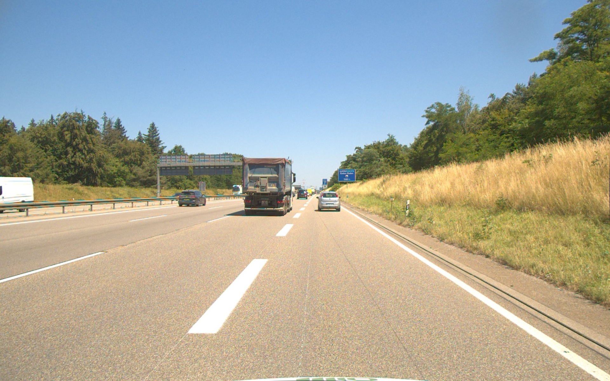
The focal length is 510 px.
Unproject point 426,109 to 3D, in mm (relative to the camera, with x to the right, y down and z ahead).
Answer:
(16899, -10854, 74353)

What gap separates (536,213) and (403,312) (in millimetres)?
8879

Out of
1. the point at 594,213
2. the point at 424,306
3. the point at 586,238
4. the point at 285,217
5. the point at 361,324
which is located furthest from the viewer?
the point at 285,217

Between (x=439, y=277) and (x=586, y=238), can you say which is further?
(x=586, y=238)

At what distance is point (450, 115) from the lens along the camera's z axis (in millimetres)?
69223

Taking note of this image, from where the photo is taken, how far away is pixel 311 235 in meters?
17.7

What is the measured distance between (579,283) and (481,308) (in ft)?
7.10

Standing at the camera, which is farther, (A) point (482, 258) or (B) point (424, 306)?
(A) point (482, 258)

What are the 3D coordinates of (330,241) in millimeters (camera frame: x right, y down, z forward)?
(614, 1564, 15490)

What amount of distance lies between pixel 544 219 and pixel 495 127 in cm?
5773

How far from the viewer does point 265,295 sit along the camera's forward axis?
7.64m

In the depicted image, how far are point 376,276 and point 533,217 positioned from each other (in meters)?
6.24

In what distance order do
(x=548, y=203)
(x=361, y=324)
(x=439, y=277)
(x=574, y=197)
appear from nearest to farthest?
(x=361, y=324), (x=439, y=277), (x=574, y=197), (x=548, y=203)

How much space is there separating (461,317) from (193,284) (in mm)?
4223

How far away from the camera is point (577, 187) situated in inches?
505

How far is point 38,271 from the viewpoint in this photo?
944cm

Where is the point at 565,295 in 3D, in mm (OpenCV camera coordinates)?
(3769, 1518, 7559)

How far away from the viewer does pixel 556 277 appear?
8448 mm

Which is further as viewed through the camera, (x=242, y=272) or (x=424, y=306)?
(x=242, y=272)

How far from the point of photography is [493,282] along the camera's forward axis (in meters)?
8.78

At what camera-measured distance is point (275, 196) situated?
30142 mm

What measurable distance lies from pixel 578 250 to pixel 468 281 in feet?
8.74

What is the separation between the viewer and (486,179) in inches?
778
